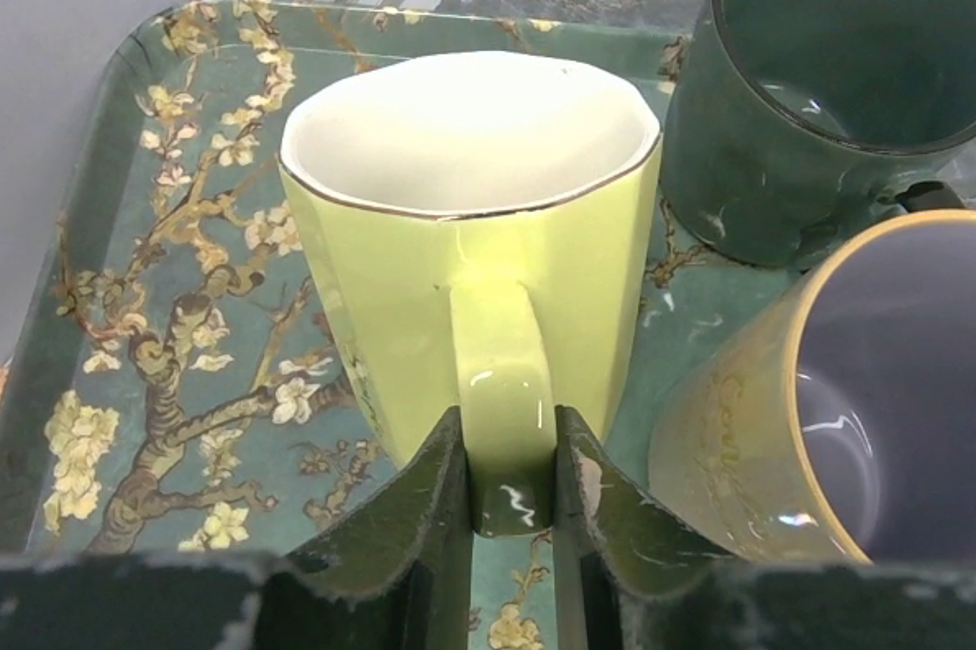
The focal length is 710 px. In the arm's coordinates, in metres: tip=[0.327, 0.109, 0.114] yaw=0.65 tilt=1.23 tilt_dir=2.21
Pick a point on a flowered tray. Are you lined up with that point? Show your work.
Flowered tray: at (181, 440)
Spot straight below the gripper: (513, 424)
Error right in the picture ≈ -0.111 m
Error up in the picture ≈ 0.015 m, after correcting for the viewing angle (in raw pixels, the point is below the landing spot)
Picture right, in the arm's axes = (cos(yaw), sin(yaw)) = (cos(0.65), sin(0.65)) = (0.796, 0.605)
Picture up, in the arm's axes = (-sin(yaw), cos(yaw)) = (-0.605, 0.796)
Move = error right * picture right + error up * picture up = -0.111 * (0.796, 0.605) + 0.015 * (-0.605, 0.796) = (-0.097, -0.055) m
Goal = tip + move = (0.327, 0.109) + (-0.097, -0.055) = (0.230, 0.054) m
Distance to move = sqrt((-0.097)^2 + (-0.055)^2) = 0.112 m
Lined up (within 0.02 m)? 0.112 >= 0.02, so no
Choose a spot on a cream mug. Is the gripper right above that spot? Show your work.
Cream mug: at (469, 160)
Spot straight below the gripper: (513, 424)
Error right in the picture ≈ -0.010 m
Error up in the picture ≈ 0.066 m
Picture right, in the arm's axes = (cos(yaw), sin(yaw)) = (cos(0.65), sin(0.65)) = (0.796, 0.605)
Picture up, in the arm's axes = (-sin(yaw), cos(yaw)) = (-0.605, 0.796)
Move = error right * picture right + error up * picture up = -0.010 * (0.796, 0.605) + 0.066 * (-0.605, 0.796) = (-0.048, 0.046) m
Goal = tip + move = (0.327, 0.109) + (-0.048, 0.046) = (0.279, 0.155) m
Distance to move = sqrt((-0.048)^2 + 0.046^2) = 0.066 m
Lined up (within 0.02 m)? 0.066 >= 0.02, so no
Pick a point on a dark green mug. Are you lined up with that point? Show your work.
Dark green mug: at (852, 66)
Spot straight below the gripper: (513, 424)
Error right in the picture ≈ 0.125 m
Error up in the picture ≈ 0.146 m
Picture right, in the arm's axes = (cos(yaw), sin(yaw)) = (cos(0.65), sin(0.65)) = (0.796, 0.605)
Picture up, in the arm's axes = (-sin(yaw), cos(yaw)) = (-0.605, 0.796)
Move = error right * picture right + error up * picture up = 0.125 * (0.796, 0.605) + 0.146 * (-0.605, 0.796) = (0.011, 0.192) m
Goal = tip + move = (0.327, 0.109) + (0.011, 0.192) = (0.338, 0.301) m
Distance to move = sqrt(0.011^2 + 0.192^2) = 0.192 m
Lined up (within 0.02 m)? 0.192 >= 0.02, so no
